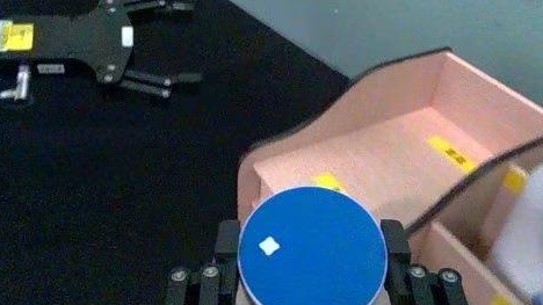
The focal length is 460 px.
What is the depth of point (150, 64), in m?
0.589
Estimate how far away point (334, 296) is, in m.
0.137
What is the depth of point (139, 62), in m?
0.593
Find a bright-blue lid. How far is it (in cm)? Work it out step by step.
Location: (290, 281)
Opposite edges: (239, 256), (385, 256)
Apparent size = 385 - 239 = 146 px
True size ≈ 4.6 cm
Depth = focal length · true size / apparent size = 460 · 4.6 / 146 = 14.5 cm
